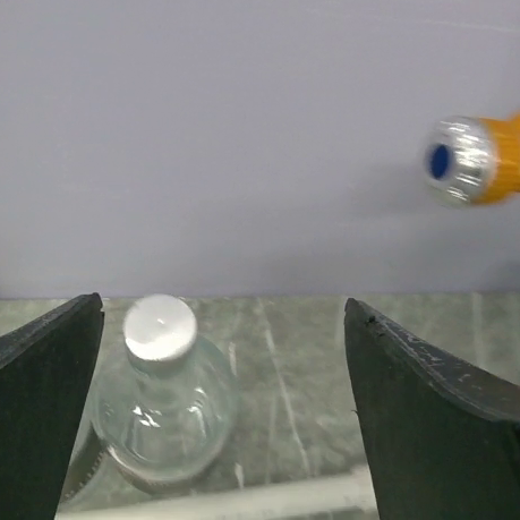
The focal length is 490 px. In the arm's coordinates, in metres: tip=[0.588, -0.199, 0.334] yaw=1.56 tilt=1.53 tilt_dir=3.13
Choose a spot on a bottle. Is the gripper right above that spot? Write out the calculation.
Bottle: pixel (164, 386)
Where the gripper would land: (189, 464)
Error right in the image ≈ -0.017 m
Error up in the image ≈ 0.015 m
Image right, in the arm's axes = (cos(yaw), sin(yaw)) = (cos(1.56), sin(1.56)) = (0.011, 1.000)
Image up, in the arm's axes = (-sin(yaw), cos(yaw)) = (-1.000, 0.011)
Move = error right × image right + error up × image up = -0.017 × (0.011, 1.000) + 0.015 × (-1.000, 0.011) = (-0.015, -0.017) m
Goal = tip + move = (0.588, -0.199) + (-0.015, -0.017) = (0.573, -0.216) m
Distance to move = √((-0.015)² + (-0.017)²) = 0.023 m
Lined up (within 0.02 m)? 0.023 ≥ 0.02, so no
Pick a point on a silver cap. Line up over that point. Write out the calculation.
Silver cap: pixel (461, 156)
Where the gripper would land: (189, 464)
Error right in the image ≈ 0.093 m
Error up in the image ≈ 0.074 m
Image right, in the arm's axes = (cos(yaw), sin(yaw)) = (cos(1.56), sin(1.56)) = (0.011, 1.000)
Image up, in the arm's axes = (-sin(yaw), cos(yaw)) = (-1.000, 0.011)
Move = error right × image right + error up × image up = 0.093 × (0.011, 1.000) + 0.074 × (-1.000, 0.011) = (-0.073, 0.094) m
Goal = tip + move = (0.588, -0.199) + (-0.073, 0.094) = (0.515, -0.105) m
Distance to move = √((-0.073)² + 0.094²) = 0.119 m
Already lined up (within 0.02 m)? 0.119 ≥ 0.02, so no
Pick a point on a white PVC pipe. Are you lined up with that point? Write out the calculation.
White PVC pipe: pixel (329, 494)
Where the gripper would land: (189, 464)
Error right in the image ≈ 0.114 m
Error up in the image ≈ 0.002 m
Image right, in the arm's axes = (cos(yaw), sin(yaw)) = (cos(1.56), sin(1.56)) = (0.011, 1.000)
Image up, in the arm's axes = (-sin(yaw), cos(yaw)) = (-1.000, 0.011)
Move = error right × image right + error up × image up = 0.114 × (0.011, 1.000) + 0.002 × (-1.000, 0.011) = (-0.001, 0.114) m
Goal = tip + move = (0.588, -0.199) + (-0.001, 0.114) = (0.587, -0.085) m
Distance to move = √((-0.001)² + 0.114²) = 0.114 m
Lined up (within 0.02 m)? 0.114 ≥ 0.02, so no
